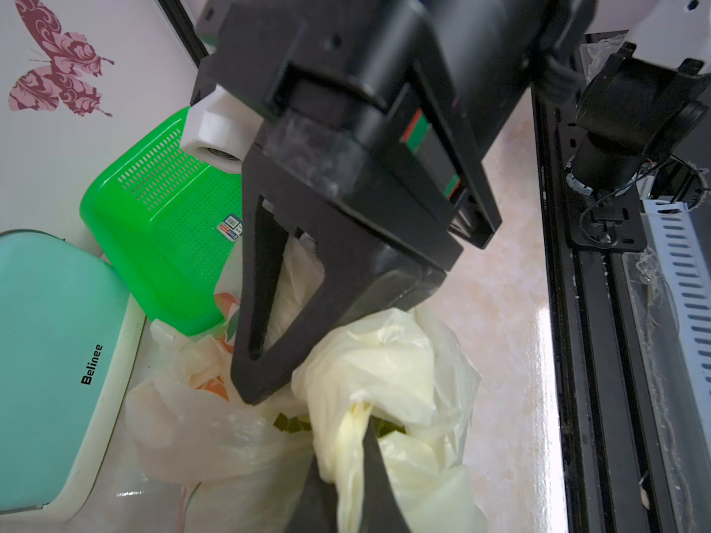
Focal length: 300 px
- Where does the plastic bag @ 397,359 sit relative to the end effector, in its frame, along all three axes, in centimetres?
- right: 1.5 centimeters, up: 2.6 centimeters, back: 0.0 centimeters
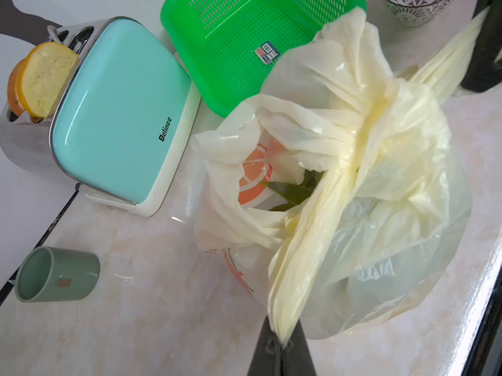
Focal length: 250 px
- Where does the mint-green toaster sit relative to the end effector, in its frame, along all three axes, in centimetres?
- left: 22.9 centimeters, up: 1.5 centimeters, forward: 30.6 centimeters
